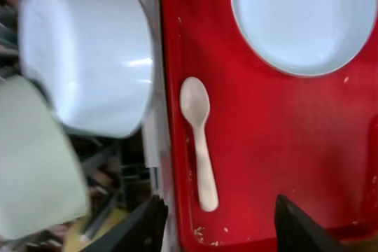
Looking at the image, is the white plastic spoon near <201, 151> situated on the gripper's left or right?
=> Left
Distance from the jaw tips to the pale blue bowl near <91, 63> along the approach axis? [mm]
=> 62 millimetres
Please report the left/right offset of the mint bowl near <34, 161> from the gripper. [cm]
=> Left by 11.3 centimetres
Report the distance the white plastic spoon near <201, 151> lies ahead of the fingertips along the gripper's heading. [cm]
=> 15.0 centimetres
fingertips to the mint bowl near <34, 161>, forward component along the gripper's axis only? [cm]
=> 4.4 centimetres
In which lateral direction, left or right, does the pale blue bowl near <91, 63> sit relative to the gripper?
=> Left
